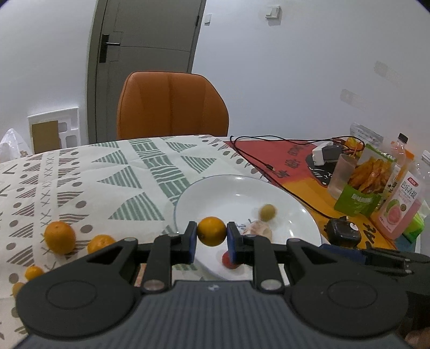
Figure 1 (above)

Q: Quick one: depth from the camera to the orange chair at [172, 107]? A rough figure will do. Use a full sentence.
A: The z-distance from the camera to the orange chair at [172, 107] is 71 cm.
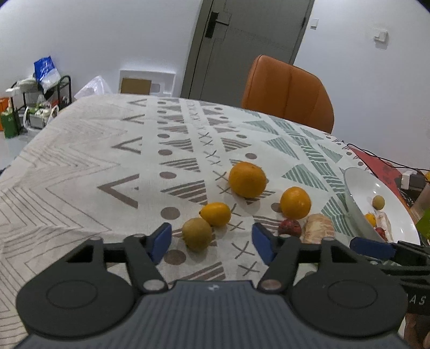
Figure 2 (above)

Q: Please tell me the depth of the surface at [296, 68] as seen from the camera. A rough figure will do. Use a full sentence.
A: From the lens, the surface at [296, 68] is about 68 cm away.
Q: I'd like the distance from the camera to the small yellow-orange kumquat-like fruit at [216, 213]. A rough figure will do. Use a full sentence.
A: The depth at the small yellow-orange kumquat-like fruit at [216, 213] is 17 cm.
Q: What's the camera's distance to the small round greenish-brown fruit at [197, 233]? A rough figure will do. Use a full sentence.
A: The distance between the lens and the small round greenish-brown fruit at [197, 233] is 15 cm.
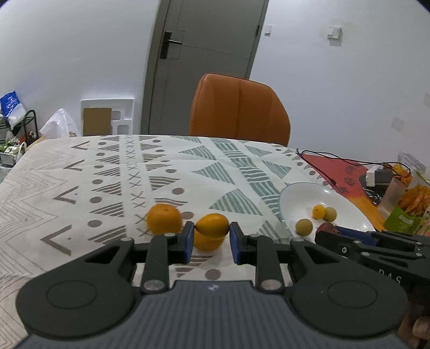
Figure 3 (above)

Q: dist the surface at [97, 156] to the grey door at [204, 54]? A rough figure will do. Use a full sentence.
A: The distance from the surface at [97, 156] to the grey door at [204, 54] is 137 cm.
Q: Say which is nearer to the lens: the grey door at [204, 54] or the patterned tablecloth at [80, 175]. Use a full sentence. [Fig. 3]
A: Of the grey door at [204, 54] and the patterned tablecloth at [80, 175], the one in front from the camera's view is the patterned tablecloth.
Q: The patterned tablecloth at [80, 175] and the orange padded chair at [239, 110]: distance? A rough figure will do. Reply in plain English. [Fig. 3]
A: Straight-line distance, the patterned tablecloth at [80, 175] to the orange padded chair at [239, 110]: 63 cm.
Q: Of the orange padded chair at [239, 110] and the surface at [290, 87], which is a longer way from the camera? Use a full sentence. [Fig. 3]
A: Of the orange padded chair at [239, 110] and the surface at [290, 87], the more remote from the camera is the surface at [290, 87].
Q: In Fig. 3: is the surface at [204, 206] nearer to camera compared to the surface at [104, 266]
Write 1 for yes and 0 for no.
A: 0
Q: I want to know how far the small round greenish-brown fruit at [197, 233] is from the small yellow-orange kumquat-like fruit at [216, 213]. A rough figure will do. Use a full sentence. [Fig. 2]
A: As the crow flies, the small round greenish-brown fruit at [197, 233] to the small yellow-orange kumquat-like fruit at [216, 213] is 3 cm.
